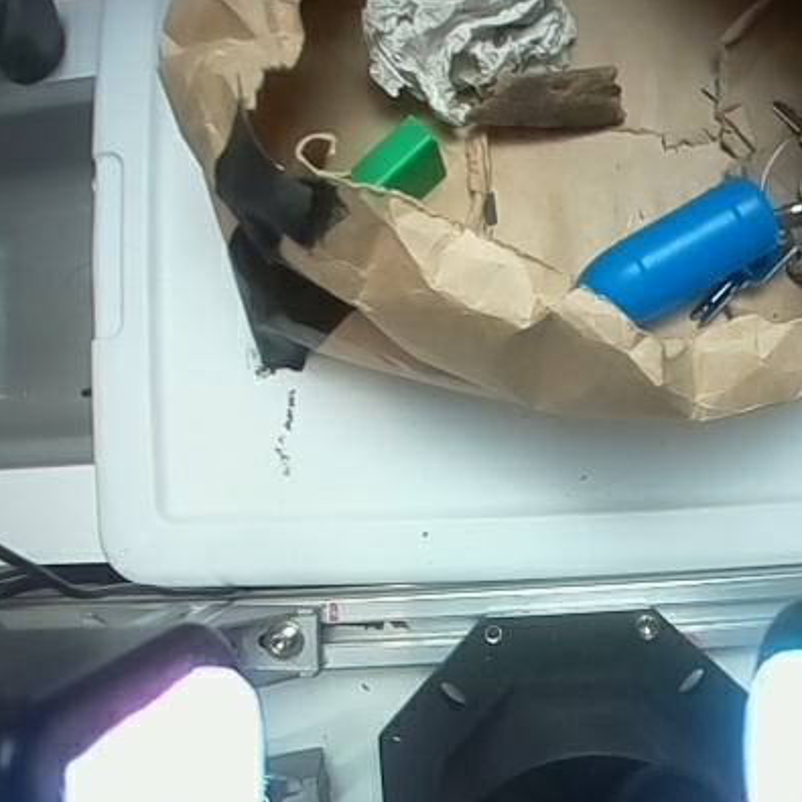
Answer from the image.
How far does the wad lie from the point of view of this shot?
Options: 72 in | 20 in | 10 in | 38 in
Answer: 10 in
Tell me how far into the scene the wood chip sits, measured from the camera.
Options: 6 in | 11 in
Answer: 11 in
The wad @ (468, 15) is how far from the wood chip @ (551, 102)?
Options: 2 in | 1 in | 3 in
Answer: 2 in
